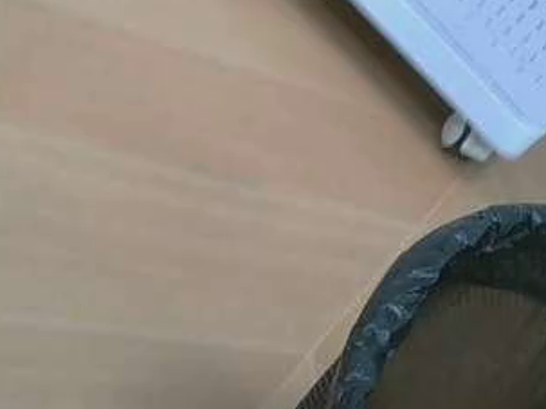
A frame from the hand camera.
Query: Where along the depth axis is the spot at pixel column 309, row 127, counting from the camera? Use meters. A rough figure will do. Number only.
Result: 0.67
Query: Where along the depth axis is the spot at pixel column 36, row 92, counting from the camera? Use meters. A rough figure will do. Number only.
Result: 0.53
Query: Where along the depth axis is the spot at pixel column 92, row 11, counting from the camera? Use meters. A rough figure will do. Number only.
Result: 0.60
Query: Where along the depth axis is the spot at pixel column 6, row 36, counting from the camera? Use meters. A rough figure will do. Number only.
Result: 0.54
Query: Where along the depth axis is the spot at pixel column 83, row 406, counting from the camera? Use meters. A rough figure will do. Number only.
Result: 0.42
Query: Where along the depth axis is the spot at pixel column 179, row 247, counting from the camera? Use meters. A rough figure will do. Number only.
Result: 0.52
